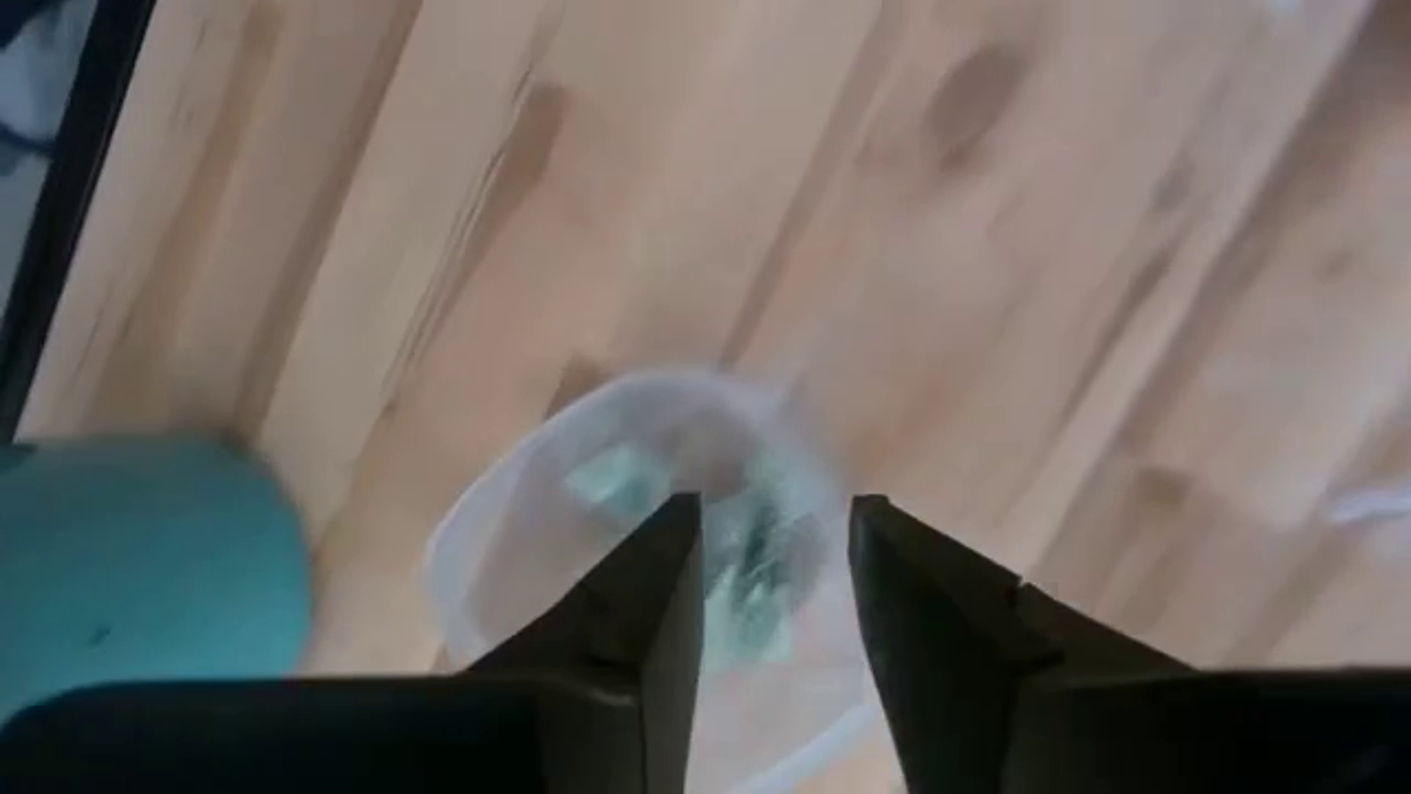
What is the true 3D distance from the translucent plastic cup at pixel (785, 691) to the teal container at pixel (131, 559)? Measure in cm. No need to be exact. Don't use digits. Seventeen centimetres
